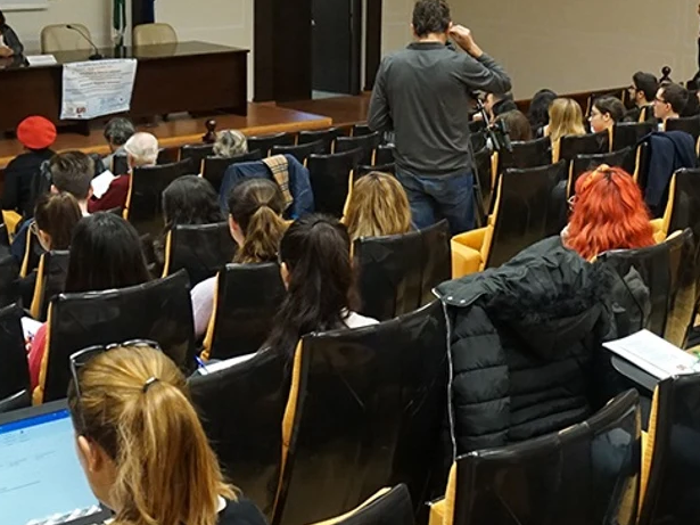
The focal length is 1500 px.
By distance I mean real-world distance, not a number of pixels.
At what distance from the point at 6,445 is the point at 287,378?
0.86 meters

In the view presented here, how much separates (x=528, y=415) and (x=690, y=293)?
176 centimetres

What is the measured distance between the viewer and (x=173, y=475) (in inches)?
92.4

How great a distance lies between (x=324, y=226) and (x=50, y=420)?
1121mm

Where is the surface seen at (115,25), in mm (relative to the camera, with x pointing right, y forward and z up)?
(-2172, 14353, 2226)

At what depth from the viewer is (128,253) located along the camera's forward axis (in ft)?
14.8

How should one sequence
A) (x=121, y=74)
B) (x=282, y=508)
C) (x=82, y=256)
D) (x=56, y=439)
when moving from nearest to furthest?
(x=56, y=439), (x=282, y=508), (x=82, y=256), (x=121, y=74)

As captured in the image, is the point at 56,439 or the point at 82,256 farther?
the point at 82,256

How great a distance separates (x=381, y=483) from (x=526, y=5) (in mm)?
13253

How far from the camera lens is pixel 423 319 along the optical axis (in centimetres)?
359

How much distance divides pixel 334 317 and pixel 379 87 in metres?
3.36

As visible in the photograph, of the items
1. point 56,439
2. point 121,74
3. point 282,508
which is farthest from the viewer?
point 121,74

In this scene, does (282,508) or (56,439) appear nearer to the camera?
(56,439)

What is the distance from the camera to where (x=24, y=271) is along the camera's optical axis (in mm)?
5817

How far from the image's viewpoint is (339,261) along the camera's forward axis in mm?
3838

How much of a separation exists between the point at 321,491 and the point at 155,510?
4.16ft

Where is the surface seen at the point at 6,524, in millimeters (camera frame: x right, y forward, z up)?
(-617, 2858, -473)

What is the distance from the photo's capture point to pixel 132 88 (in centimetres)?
1324

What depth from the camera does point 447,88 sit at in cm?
688

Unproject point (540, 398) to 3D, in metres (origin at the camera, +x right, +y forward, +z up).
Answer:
(0.45, 3.57, -0.32)

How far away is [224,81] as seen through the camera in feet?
46.3

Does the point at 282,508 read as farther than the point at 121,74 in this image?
No

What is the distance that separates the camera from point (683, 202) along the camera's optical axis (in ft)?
18.7
